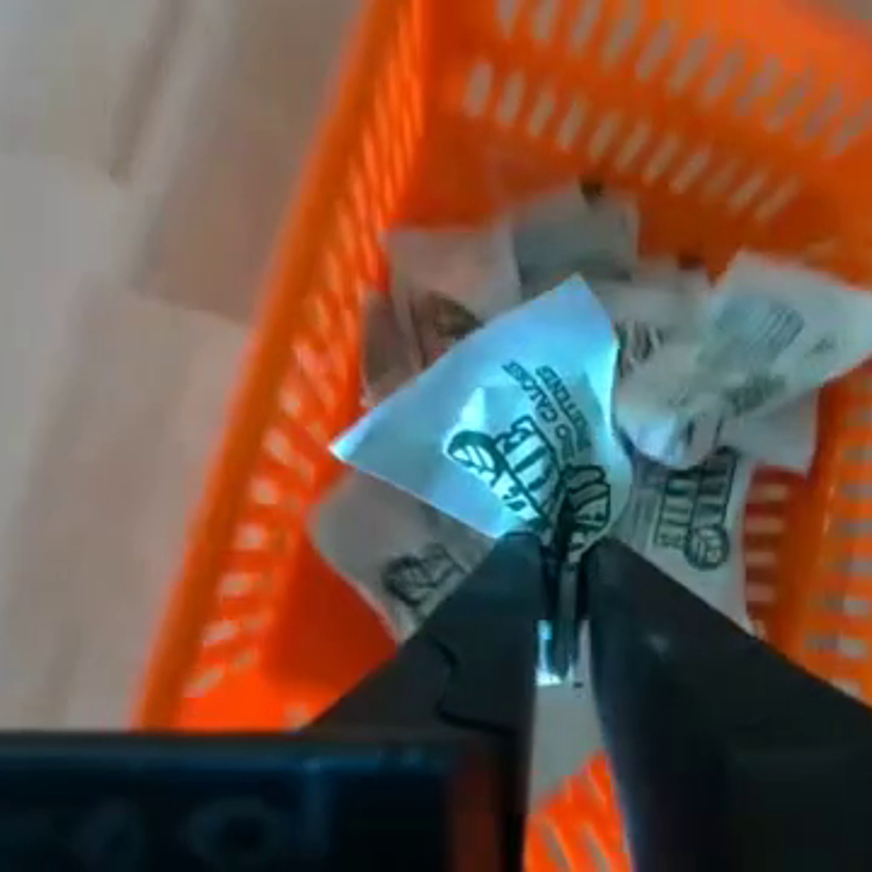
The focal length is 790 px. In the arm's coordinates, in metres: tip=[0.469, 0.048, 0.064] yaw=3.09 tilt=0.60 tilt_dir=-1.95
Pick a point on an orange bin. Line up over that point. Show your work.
Orange bin: at (802, 141)
Going straight down, the gripper lands at: (490, 593)
Error right in the image ≈ 0.057 m
Error up in the image ≈ 0.089 m
Image right, in the arm's axes = (cos(yaw), sin(yaw)) = (cos(3.09), sin(3.09)) = (-0.999, 0.052)
Image up, in the arm's axes = (-sin(yaw), cos(yaw)) = (-0.052, -0.999)
Move = error right × image right + error up × image up = 0.057 × (-0.999, 0.052) + 0.089 × (-0.052, -0.999) = (-0.062, -0.086) m
Target = tip + move = (0.469, 0.048) + (-0.062, -0.086) = (0.407, -0.038) m
Length of the move = √((-0.062)² + (-0.086)²) = 0.106 m
Already lined up (within 0.02 m)? 0.106 ≥ 0.02, so no
